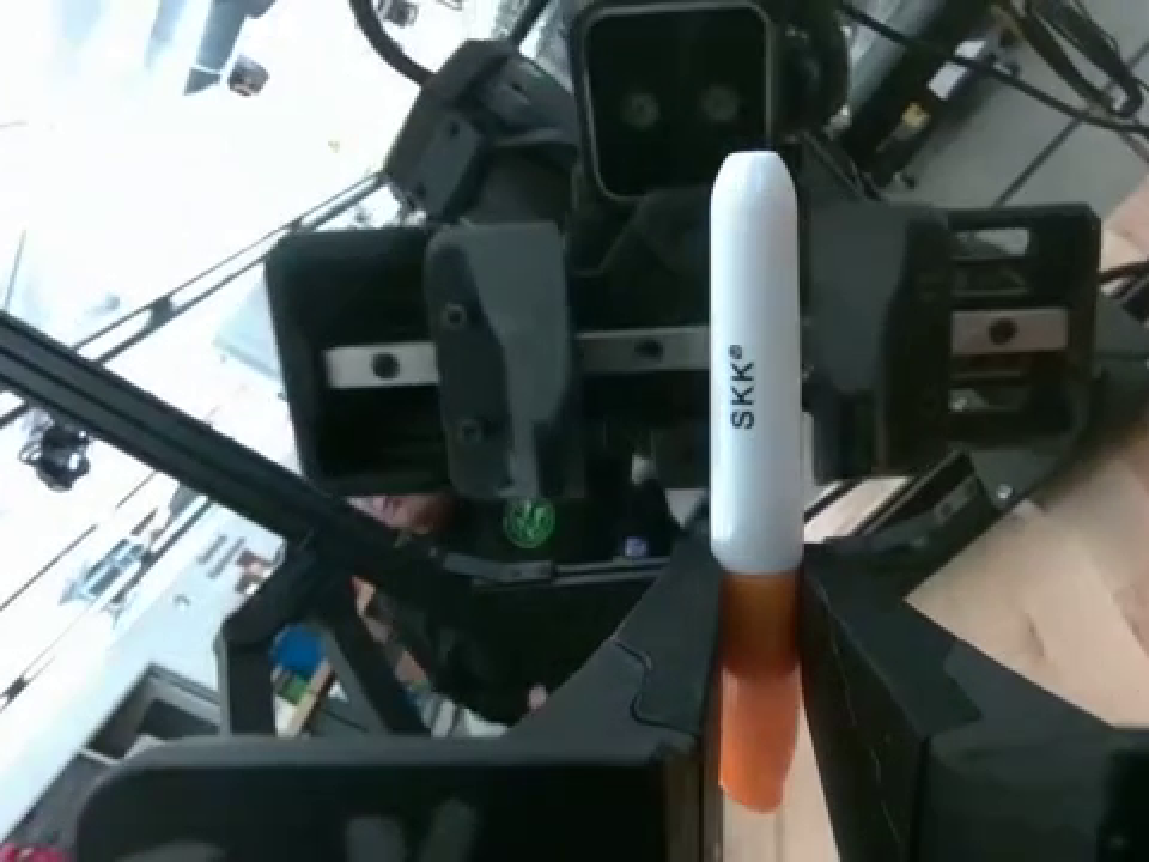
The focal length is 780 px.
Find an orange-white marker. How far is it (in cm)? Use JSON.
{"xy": [757, 302], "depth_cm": 9.5}
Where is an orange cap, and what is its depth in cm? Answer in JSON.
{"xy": [762, 686], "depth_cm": 9.7}
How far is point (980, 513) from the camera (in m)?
0.481
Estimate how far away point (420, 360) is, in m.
0.173
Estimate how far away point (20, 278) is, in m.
3.291
